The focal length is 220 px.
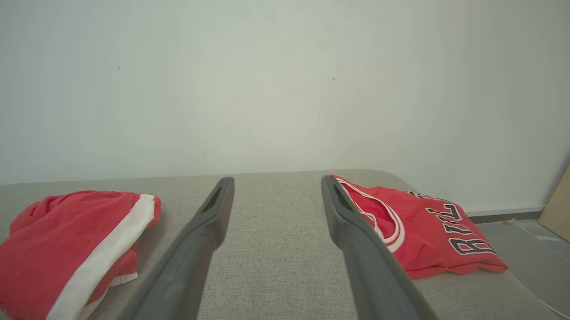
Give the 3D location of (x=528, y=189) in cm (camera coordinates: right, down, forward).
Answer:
(92.7, 5.4, 78.4)

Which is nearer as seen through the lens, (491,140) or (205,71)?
(205,71)

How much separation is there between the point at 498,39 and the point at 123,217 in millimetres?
956

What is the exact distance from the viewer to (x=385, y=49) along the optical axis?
0.572 meters

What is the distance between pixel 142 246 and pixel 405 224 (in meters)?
0.354

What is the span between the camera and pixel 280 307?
0.724 ft

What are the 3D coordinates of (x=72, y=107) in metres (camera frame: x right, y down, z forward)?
(-0.603, -0.192, 0.580)

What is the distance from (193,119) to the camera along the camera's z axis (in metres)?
0.617

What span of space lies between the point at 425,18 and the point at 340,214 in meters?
0.712

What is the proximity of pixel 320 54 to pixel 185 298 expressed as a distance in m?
0.632

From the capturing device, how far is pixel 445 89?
620 mm

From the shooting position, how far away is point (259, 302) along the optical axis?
22.5 centimetres

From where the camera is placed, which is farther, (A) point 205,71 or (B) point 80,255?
(A) point 205,71

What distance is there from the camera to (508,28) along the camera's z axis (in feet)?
1.834

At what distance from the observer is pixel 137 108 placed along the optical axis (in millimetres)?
594

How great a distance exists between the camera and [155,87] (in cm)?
57.6

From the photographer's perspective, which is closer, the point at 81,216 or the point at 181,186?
the point at 81,216

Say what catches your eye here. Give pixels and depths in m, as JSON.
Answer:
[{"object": "jersey", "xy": [418, 226], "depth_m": 0.286}, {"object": "garment", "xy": [67, 249], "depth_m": 0.205}]
